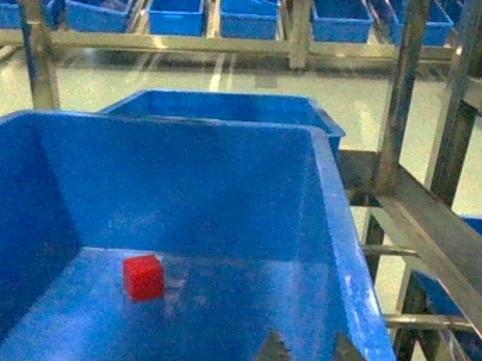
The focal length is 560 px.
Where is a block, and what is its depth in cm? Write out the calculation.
Location: (143, 276)
Edge pixels: (144, 255), (144, 301)
Size in the image = 301 - 255 = 46 px
Real size: about 4.9 cm
Depth = focal length * real size / size in the image = 560 * 4.9 / 46 = 59.7 cm
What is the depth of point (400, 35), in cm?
97.5
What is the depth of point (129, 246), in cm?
70.0
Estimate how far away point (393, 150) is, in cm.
106.0
